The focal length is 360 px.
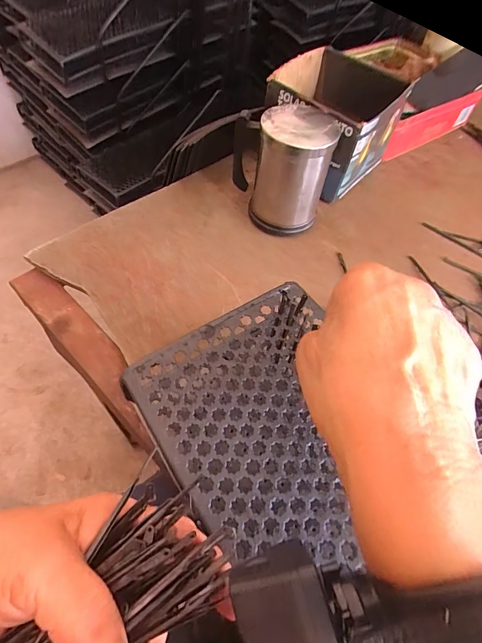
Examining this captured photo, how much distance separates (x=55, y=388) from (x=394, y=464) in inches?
38.67

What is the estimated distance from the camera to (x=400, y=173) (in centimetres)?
51.4

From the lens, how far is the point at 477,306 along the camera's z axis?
388mm

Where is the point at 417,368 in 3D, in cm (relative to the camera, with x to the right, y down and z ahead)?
(6.1, 1.6, 12.6)

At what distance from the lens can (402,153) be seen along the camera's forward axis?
1.784 feet

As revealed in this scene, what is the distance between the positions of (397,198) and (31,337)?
954mm

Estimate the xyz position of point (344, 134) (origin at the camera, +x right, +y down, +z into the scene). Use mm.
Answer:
(111, -201, 390)

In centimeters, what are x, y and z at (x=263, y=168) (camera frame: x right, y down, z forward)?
(2.4, -16.3, 39.0)

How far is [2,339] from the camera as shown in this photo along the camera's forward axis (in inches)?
38.76

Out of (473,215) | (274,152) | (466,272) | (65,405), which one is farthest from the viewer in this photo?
(65,405)

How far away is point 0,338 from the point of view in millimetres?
985

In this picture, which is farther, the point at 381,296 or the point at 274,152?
the point at 274,152

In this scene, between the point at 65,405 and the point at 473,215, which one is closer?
the point at 473,215

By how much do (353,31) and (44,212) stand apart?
106.2 cm

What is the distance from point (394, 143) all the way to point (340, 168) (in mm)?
151

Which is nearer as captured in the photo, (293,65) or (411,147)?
(293,65)

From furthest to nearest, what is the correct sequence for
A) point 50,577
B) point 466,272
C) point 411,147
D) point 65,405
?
point 65,405
point 411,147
point 466,272
point 50,577

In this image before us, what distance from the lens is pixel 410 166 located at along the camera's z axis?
53.0 centimetres

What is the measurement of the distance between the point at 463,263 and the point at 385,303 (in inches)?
14.29

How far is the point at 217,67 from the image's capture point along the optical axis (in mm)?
968

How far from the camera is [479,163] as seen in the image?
1.784 ft

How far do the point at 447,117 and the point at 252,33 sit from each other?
27.50 inches

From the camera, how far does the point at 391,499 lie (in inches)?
4.22
